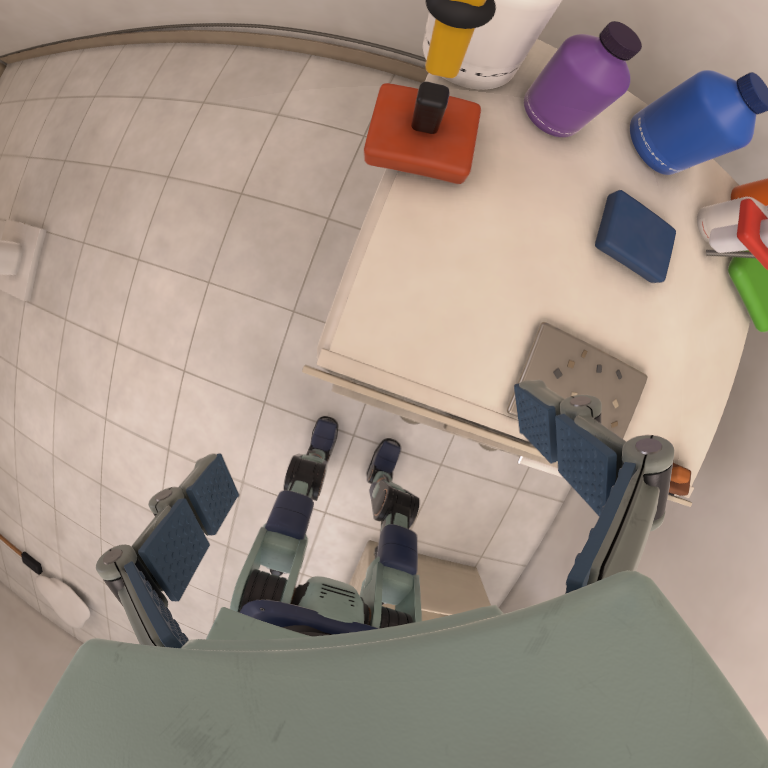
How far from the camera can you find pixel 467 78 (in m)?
0.406

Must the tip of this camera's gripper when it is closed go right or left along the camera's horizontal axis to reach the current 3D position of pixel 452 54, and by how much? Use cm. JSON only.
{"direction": "right", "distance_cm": 6.1}

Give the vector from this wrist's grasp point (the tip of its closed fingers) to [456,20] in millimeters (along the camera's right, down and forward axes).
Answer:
(56, -271, 0)

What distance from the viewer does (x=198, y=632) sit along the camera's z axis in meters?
1.620

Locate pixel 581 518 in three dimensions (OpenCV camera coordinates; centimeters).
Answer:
(80.1, 54.6, 132.9)

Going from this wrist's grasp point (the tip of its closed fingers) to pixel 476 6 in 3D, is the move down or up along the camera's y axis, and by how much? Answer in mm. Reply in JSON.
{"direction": "up", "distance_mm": 277}

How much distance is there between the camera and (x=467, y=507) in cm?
148.5

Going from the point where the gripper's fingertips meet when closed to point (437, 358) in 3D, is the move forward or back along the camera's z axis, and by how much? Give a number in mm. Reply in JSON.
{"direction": "forward", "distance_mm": 342}

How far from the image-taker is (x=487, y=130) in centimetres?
45.0

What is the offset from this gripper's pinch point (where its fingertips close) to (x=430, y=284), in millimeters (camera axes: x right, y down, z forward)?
(69, -160, 324)

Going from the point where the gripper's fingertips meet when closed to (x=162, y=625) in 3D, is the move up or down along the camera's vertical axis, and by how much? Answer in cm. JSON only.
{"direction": "down", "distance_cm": 2.9}

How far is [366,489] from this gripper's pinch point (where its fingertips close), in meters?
1.349

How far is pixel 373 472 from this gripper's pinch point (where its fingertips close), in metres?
1.184

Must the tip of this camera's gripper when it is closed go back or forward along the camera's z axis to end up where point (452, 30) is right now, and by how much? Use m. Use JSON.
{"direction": "forward", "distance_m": 0.019}

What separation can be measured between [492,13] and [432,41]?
0.060m

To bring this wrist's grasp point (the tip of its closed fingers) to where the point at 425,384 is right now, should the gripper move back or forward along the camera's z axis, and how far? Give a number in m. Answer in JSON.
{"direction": "forward", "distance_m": 0.349}

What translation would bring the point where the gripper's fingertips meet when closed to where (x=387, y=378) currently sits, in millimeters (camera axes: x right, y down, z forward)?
(12, -35, 344)

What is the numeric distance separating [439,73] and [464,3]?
0.314ft

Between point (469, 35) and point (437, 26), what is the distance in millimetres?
25

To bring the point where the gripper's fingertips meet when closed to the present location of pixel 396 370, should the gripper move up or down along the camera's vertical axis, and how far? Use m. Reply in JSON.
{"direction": "up", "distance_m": 0.046}
